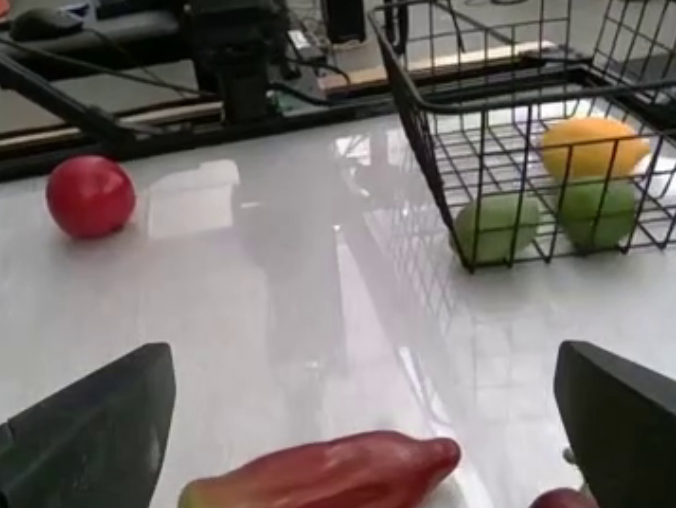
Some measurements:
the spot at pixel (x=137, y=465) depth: 3.5 in
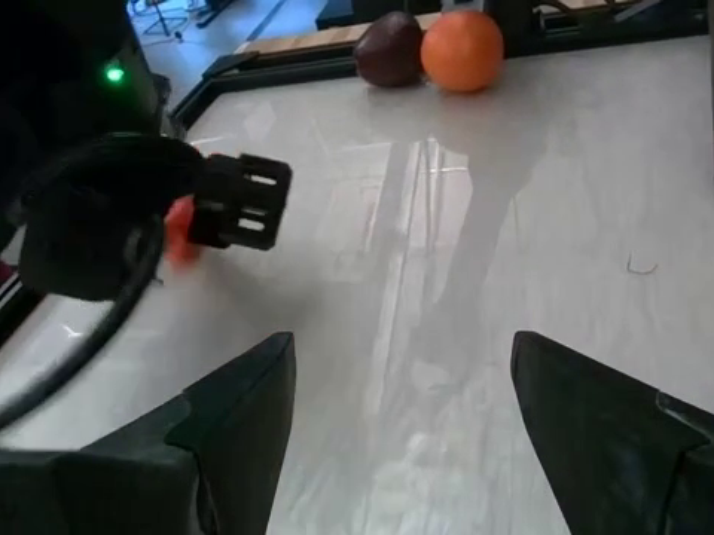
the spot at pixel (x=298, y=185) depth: 16.5 in
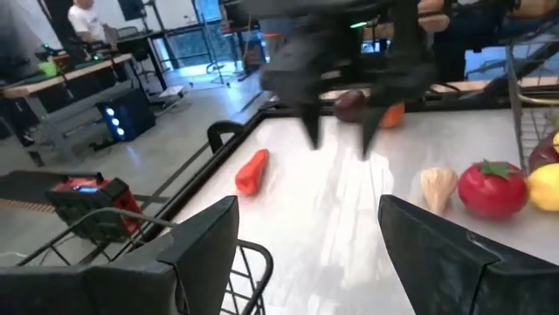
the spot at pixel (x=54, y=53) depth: 124.6 in
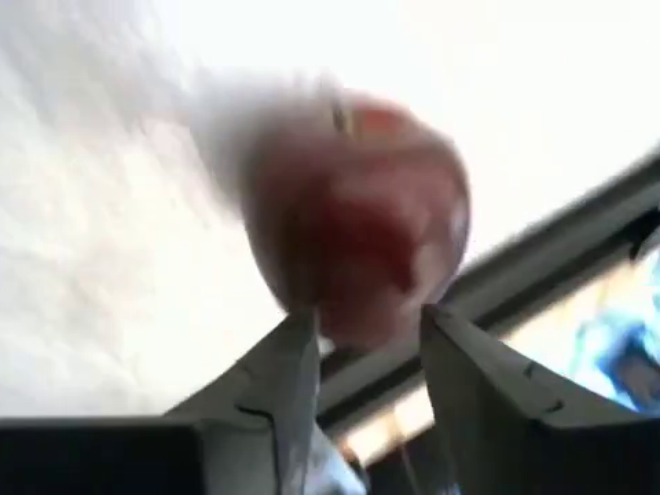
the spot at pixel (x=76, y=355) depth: 5.8 in
